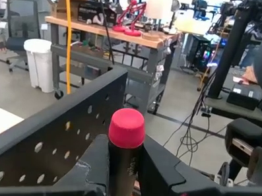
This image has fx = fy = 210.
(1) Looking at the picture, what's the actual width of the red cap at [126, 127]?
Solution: 0.6 inches
